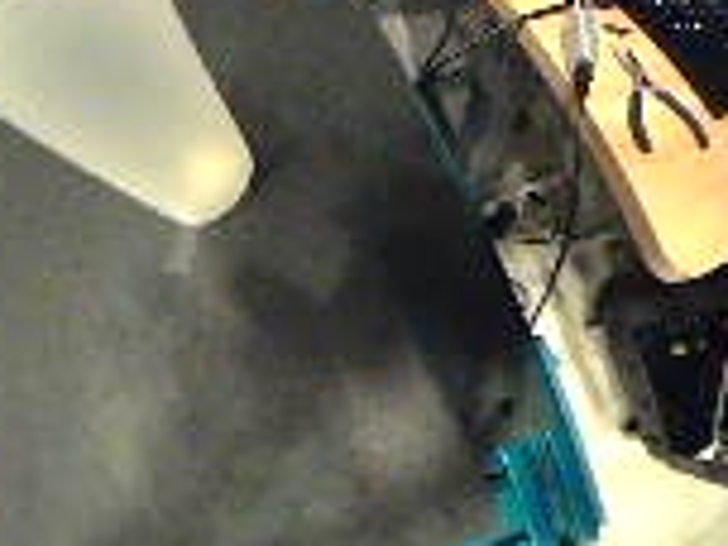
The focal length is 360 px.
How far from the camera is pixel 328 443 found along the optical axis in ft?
0.617

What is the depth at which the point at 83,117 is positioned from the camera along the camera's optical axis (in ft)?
0.356

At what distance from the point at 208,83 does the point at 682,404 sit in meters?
1.217

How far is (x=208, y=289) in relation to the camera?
0.217m

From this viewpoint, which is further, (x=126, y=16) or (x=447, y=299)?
(x=447, y=299)

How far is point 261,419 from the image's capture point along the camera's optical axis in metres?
0.194

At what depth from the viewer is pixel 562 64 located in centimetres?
25.3

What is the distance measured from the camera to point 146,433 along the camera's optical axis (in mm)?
196

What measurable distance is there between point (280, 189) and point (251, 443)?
0.513 feet

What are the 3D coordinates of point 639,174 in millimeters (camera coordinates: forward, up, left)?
(224, 75, -205)

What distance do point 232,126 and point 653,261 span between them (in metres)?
0.304

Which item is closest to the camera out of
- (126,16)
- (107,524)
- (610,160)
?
(126,16)

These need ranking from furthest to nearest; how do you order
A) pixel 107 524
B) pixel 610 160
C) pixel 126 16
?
pixel 610 160 → pixel 107 524 → pixel 126 16

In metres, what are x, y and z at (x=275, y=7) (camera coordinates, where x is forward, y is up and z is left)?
(0.283, 0.243, 0.083)

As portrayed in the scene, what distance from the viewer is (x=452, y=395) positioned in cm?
18.9

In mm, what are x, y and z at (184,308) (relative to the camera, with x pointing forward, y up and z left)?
(215, -22, 113)

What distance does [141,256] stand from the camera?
0.228 metres

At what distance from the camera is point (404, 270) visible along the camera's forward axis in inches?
8.25

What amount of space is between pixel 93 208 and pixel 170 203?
0.119m

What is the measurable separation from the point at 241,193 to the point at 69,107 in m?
0.130

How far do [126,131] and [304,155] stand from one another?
124 millimetres

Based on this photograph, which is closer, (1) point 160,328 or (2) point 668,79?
(1) point 160,328

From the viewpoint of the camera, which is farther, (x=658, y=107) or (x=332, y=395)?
(x=658, y=107)
